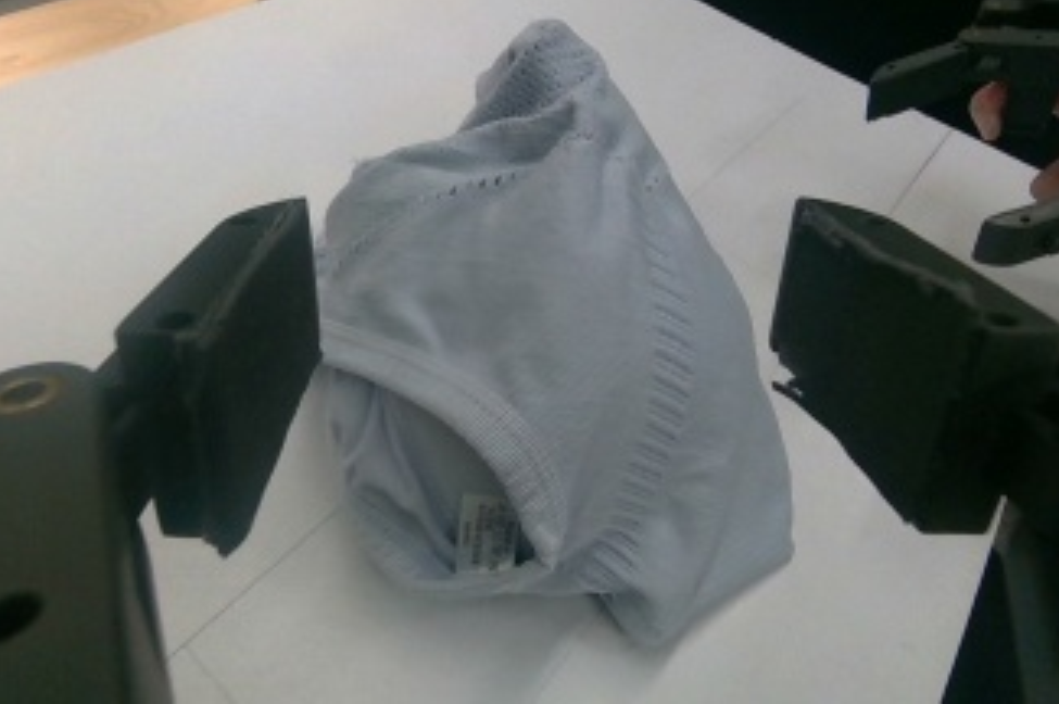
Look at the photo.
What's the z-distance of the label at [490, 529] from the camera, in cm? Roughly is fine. Roughly 21 centimetres from the viewpoint.
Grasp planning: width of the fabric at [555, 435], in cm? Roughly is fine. Just about 14 centimetres.
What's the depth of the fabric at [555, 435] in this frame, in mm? Depth: 186 millimetres.
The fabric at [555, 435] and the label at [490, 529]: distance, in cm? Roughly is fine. Estimated: 5 centimetres.
